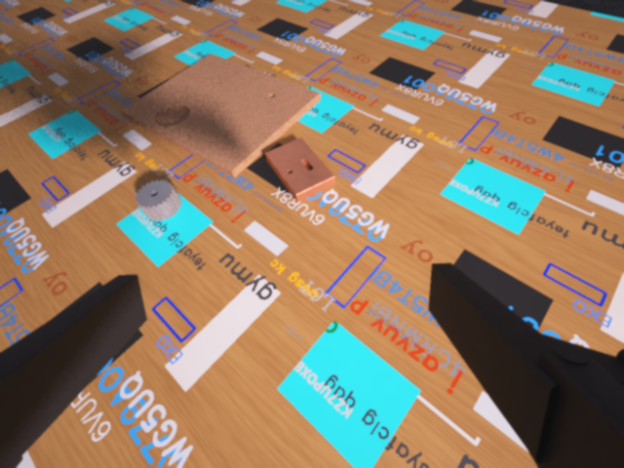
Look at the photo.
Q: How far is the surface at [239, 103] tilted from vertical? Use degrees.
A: approx. 90 degrees
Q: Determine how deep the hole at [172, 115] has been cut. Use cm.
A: approx. 0.8 centimeters
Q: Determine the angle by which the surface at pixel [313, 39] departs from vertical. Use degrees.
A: approx. 90 degrees
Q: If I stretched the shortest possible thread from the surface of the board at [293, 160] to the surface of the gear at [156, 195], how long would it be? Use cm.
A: approx. 9.3 centimeters
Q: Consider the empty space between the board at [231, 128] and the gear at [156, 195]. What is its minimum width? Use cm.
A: approx. 4.8 centimeters
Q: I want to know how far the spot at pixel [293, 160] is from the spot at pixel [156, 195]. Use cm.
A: approx. 13.0 centimeters
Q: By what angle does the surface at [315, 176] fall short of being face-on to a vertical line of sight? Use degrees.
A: approx. 0 degrees
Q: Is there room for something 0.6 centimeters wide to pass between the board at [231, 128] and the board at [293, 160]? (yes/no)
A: yes
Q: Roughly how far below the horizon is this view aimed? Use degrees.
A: approx. 56 degrees
